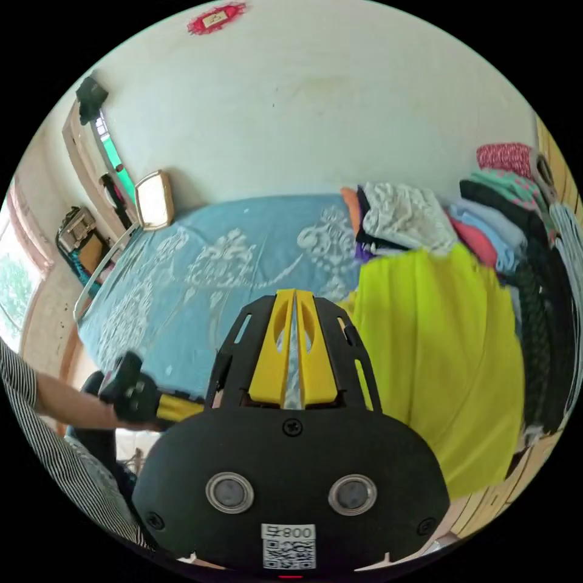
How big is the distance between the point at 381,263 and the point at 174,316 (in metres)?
0.606

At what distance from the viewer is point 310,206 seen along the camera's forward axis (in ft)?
2.316

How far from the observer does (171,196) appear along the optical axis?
84.6 cm

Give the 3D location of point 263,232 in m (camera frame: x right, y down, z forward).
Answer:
(-0.112, -0.256, 0.654)

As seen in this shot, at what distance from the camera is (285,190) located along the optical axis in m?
0.812

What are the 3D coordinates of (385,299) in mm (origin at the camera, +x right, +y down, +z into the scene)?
(123, 5, 204)

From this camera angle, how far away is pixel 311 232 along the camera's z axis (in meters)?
0.603

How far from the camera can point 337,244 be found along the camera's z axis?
0.549 m

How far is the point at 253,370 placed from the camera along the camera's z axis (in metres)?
0.066

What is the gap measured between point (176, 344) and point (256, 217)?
2.012 ft

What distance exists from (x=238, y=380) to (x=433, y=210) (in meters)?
0.795

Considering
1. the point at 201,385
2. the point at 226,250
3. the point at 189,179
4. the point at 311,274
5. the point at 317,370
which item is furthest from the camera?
the point at 189,179

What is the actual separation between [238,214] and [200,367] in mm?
714

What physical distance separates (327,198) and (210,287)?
658mm

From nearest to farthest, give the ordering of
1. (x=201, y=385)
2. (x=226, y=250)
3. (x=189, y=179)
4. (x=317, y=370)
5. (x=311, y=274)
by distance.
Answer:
1. (x=317, y=370)
2. (x=201, y=385)
3. (x=311, y=274)
4. (x=226, y=250)
5. (x=189, y=179)

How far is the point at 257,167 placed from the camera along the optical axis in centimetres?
71.9

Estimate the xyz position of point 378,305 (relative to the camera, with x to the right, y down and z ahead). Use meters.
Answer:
(0.116, 0.013, 0.210)

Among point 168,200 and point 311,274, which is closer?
point 311,274

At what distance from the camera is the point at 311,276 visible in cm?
49.3

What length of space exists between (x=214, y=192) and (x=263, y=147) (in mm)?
436

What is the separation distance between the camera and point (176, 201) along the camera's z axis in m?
0.954
